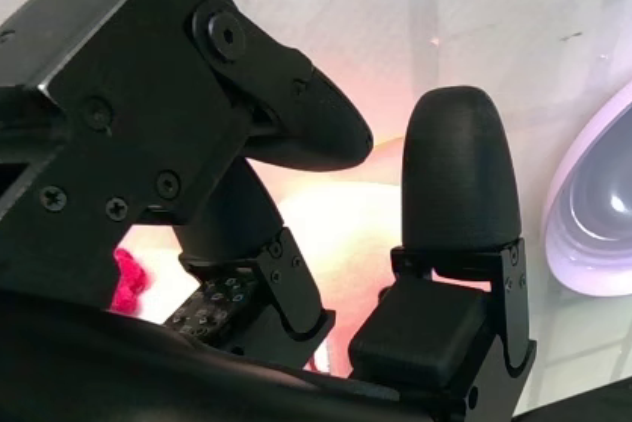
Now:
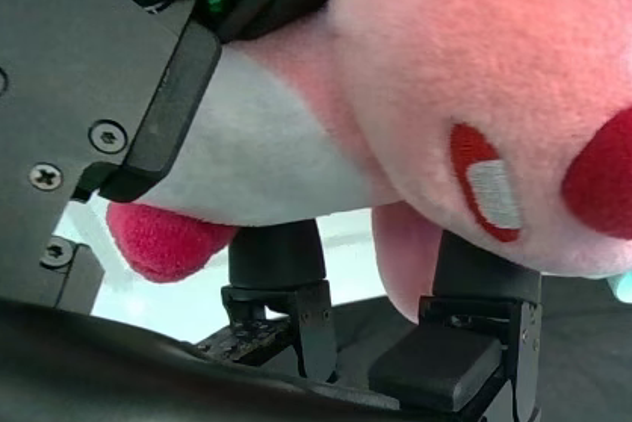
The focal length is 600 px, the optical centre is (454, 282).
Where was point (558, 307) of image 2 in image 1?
out of view
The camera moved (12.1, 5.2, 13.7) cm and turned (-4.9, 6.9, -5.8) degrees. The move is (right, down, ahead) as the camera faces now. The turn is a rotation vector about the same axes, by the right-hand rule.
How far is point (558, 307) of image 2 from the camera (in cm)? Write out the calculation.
In image 1: out of view, so can't triangulate
Depth by eye ≈ 90.2 cm
